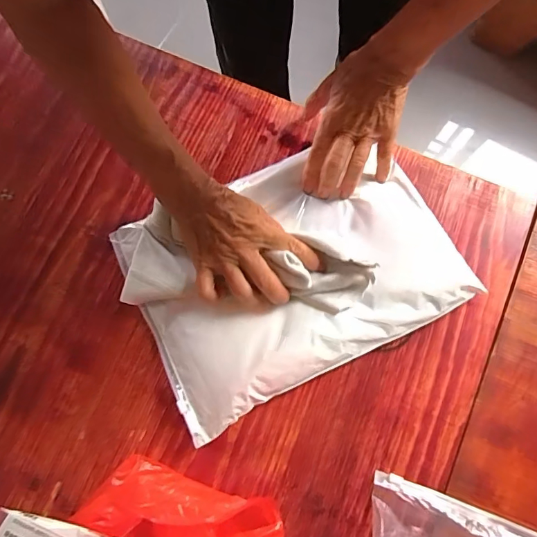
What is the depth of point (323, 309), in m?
0.412
